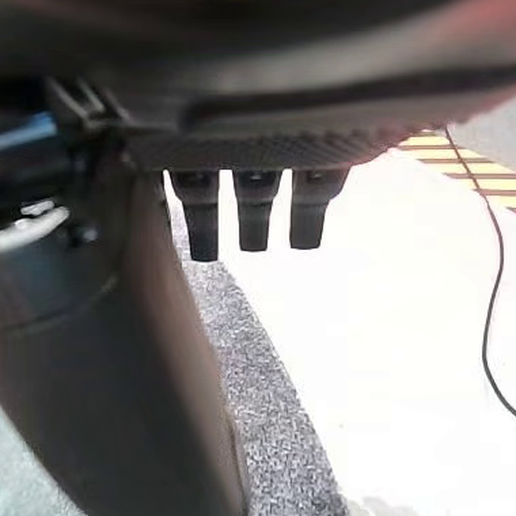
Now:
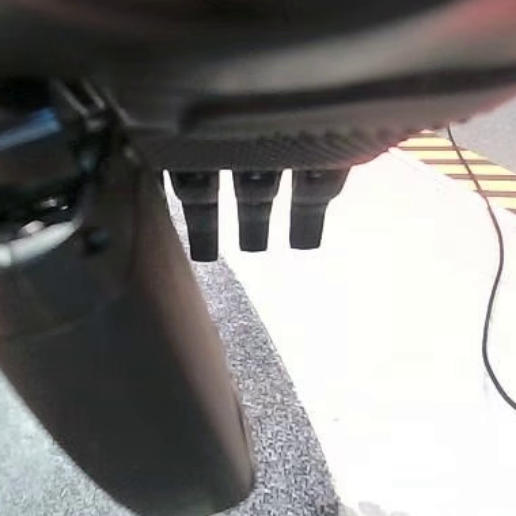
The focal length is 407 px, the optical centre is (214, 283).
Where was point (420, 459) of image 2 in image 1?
[426, 465]
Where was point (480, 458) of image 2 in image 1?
[485, 462]
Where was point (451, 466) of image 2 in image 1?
[457, 471]
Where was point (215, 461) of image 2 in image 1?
moved
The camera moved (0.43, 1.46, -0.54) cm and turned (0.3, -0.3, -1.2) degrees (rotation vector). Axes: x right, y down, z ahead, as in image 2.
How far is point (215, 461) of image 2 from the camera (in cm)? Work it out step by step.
Same point in image 1: it moved, so can't triangulate
Depth ≈ 9.0 cm
